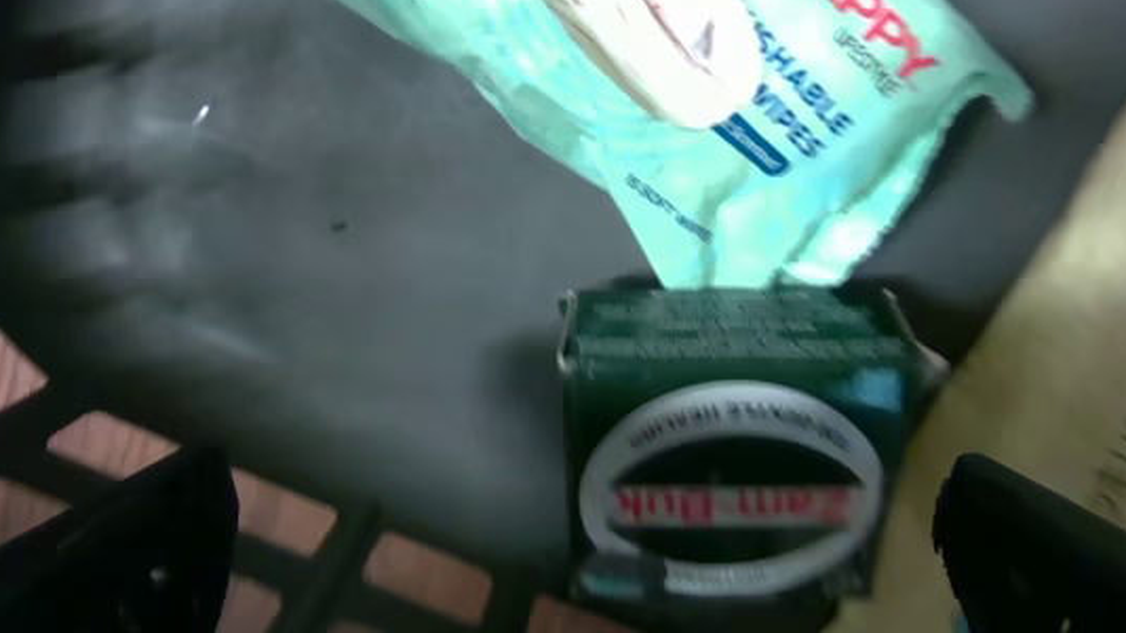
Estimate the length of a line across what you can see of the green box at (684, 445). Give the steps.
Physical size ≈ 5.9 cm
Opposite edges: (565, 448), (904, 442)
Size in pixels = sqrt((904 - 565)^2 + (448 - 442)^2) = 339 px
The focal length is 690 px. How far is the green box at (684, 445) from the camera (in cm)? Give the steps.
Distance from the camera = focal length * physical size / size in pixels = 690 * 5.9 / 339 = 12.0 cm
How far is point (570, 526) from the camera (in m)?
0.130
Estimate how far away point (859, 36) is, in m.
0.112
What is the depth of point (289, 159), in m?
0.147
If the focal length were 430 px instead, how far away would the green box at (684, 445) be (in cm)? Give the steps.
Distance from the camera = focal length * physical size / size in pixels = 430 * 5.9 / 339 = 7.5 cm
